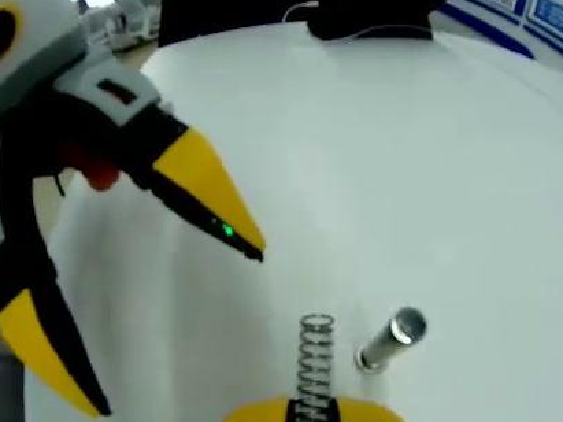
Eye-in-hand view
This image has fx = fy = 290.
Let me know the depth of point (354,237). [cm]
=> about 16.0cm
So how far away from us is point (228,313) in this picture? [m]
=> about 0.139m
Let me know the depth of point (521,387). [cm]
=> about 9.1cm
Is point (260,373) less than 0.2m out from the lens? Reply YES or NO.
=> YES
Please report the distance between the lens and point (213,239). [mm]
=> about 169mm
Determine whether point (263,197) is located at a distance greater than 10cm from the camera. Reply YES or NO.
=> YES
